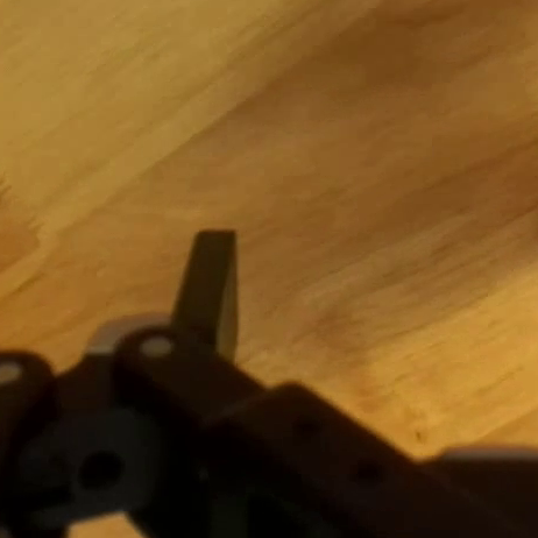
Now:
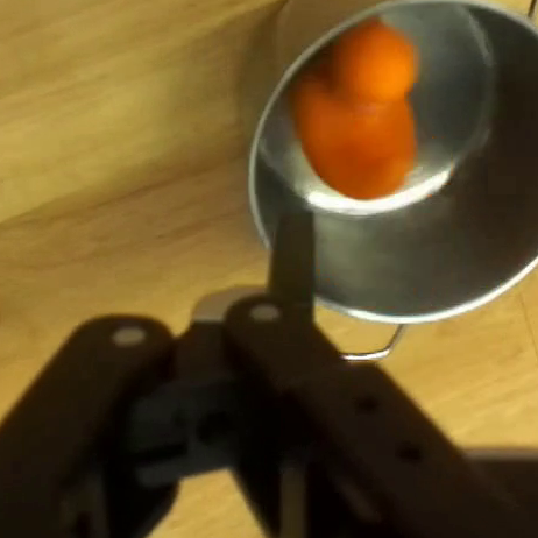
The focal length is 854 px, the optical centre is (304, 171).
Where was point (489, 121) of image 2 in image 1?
out of view
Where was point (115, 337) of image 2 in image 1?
on the gripper
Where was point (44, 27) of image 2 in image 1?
out of view
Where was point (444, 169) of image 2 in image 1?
out of view
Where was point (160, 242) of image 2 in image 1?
out of view
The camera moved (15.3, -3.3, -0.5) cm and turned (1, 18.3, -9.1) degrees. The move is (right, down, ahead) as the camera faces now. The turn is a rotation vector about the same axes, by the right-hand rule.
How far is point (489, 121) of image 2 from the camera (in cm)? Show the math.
Match in image 1: out of view, so can't triangulate
Depth by eye ≈ 28.2 cm
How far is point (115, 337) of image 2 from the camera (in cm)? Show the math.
Match in image 1: it moves with the camera, so can't triangulate
Depth by eye ≈ 11.3 cm
